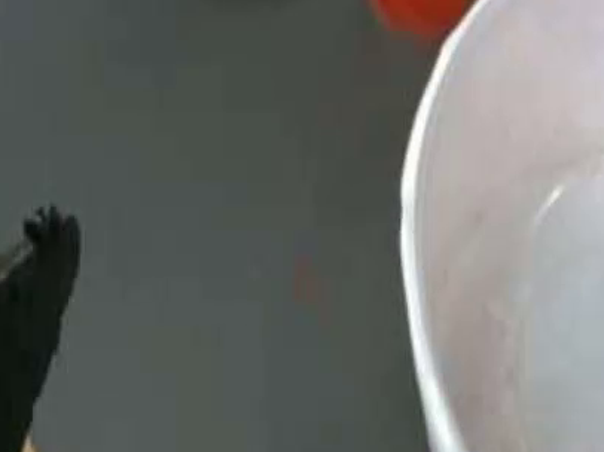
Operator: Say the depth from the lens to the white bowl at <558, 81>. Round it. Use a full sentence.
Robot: From where the picture was taken, the white bowl at <558, 81> is about 0.31 meters away.
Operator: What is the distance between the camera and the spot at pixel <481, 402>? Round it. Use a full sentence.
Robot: The range from the camera to the spot at pixel <481, 402> is 0.30 meters.
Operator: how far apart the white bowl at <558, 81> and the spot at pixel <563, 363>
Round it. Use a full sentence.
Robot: Between the white bowl at <558, 81> and the spot at pixel <563, 363>, the distance is 0.09 meters.
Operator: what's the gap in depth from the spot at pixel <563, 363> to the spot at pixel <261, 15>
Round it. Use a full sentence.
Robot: The distance from the camera to the spot at pixel <261, 15> exceeds that to the spot at pixel <563, 363> by 0.08 meters.
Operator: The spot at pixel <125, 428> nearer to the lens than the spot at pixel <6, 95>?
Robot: yes
